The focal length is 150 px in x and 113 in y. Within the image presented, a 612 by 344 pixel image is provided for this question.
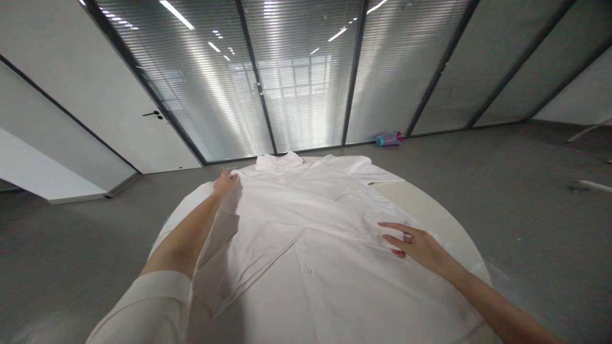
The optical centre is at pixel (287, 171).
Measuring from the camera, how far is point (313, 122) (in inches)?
252.67

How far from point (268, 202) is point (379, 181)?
396mm

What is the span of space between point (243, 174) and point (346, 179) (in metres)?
0.396

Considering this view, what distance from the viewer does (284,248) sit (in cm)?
34.6

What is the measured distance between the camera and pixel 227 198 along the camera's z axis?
0.491 m

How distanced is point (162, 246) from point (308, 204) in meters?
0.342

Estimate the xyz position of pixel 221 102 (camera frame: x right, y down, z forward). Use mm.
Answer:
(-1368, -1893, 3124)

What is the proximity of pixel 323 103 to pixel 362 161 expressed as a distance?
7.607m

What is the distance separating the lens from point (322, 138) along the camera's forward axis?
588.2 cm

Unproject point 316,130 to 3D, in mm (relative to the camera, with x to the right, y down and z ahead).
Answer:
(1099, -2179, 5982)

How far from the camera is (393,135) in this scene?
2179mm

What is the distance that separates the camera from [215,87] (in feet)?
9.593

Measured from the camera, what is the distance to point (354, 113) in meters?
2.123

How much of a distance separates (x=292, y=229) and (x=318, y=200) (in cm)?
13.8

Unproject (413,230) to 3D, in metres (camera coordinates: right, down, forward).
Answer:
(0.249, 0.154, 0.301)

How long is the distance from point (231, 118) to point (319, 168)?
3.474 m

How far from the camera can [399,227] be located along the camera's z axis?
0.323 m

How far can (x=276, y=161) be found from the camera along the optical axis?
2.182 ft
